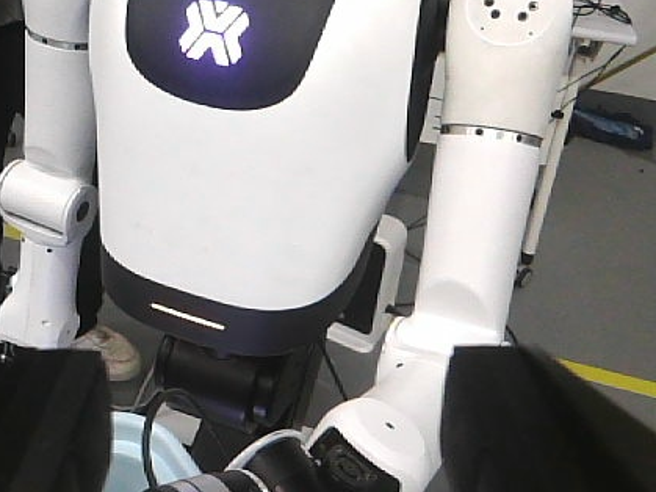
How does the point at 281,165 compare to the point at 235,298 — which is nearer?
the point at 281,165

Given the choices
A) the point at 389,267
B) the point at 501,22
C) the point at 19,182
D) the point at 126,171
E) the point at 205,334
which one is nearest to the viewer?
the point at 501,22

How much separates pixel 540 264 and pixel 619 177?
2.600ft

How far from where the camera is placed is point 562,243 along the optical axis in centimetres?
258.1

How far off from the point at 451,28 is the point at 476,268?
19.7cm

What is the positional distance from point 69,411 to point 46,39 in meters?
0.739

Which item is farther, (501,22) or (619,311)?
(619,311)

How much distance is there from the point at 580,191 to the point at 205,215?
2464mm

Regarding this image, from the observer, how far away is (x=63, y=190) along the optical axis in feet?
2.798

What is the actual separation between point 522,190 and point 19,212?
558 mm

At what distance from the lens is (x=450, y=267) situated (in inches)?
25.29

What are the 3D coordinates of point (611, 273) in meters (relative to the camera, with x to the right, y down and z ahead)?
(0.871, 0.081, 2.476)

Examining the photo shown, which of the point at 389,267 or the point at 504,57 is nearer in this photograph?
the point at 504,57

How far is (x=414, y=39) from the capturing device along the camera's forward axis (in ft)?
2.049

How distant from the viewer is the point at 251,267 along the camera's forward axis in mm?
689

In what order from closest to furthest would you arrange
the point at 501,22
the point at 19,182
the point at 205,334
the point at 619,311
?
the point at 501,22 → the point at 205,334 → the point at 19,182 → the point at 619,311

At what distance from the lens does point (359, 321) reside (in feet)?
6.540

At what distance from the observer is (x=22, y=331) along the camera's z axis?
0.960m

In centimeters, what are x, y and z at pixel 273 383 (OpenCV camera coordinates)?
(-6.2, 15.2, 86.9)

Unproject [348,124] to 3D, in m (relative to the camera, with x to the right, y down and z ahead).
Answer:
(0.016, -0.099, 0.629)

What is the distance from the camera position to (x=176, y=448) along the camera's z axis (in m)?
0.515

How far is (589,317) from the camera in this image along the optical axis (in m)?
2.274

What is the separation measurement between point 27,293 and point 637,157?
2.818 metres
